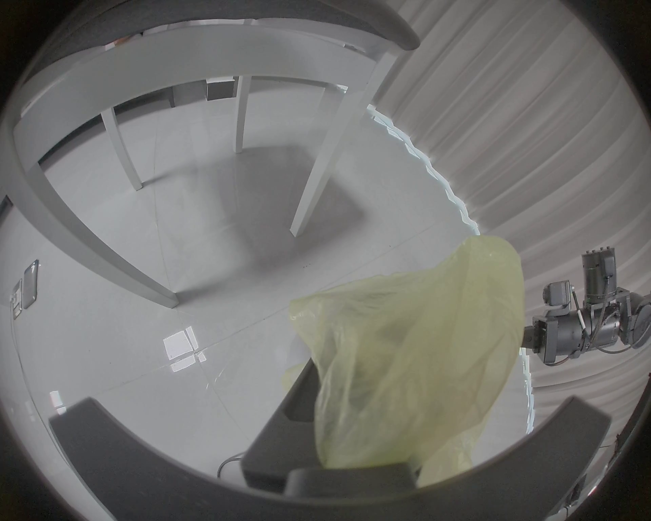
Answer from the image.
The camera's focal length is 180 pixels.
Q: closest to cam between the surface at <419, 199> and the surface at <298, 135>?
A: The surface at <298, 135>.
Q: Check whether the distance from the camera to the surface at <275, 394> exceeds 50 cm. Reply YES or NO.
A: NO
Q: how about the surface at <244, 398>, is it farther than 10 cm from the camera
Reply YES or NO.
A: YES
